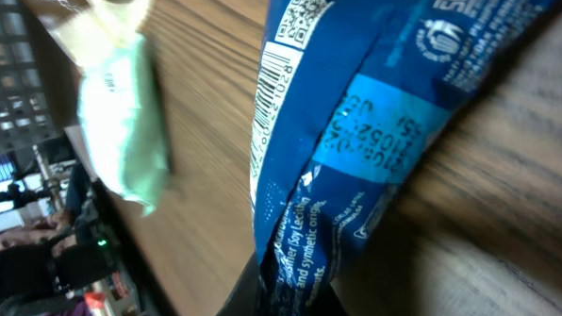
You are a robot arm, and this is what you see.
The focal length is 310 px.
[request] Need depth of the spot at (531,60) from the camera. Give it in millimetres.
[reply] 66mm
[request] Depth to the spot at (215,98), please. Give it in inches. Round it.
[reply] 7in
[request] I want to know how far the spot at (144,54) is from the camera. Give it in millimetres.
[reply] 208mm
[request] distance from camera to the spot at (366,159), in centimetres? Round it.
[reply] 6cm
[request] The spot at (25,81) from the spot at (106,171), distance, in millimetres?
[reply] 324mm
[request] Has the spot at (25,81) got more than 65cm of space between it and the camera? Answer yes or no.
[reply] no
